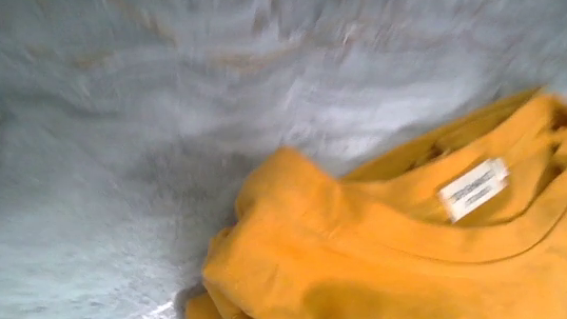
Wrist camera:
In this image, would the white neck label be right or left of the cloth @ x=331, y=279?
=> right
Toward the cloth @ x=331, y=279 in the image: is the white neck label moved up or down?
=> down
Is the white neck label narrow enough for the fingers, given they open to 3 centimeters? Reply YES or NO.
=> YES
